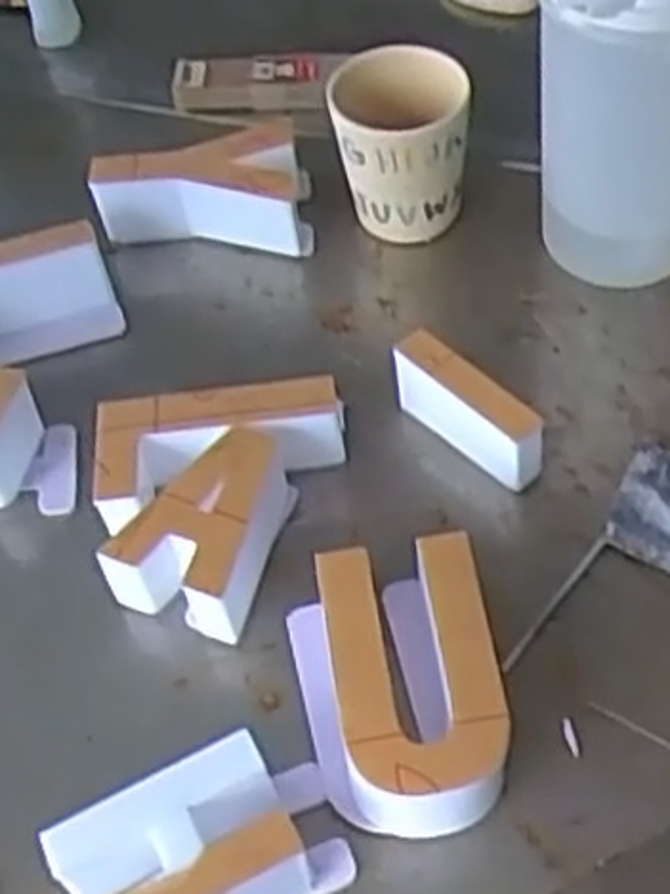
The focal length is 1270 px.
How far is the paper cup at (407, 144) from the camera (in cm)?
70.0
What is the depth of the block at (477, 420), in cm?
60.9
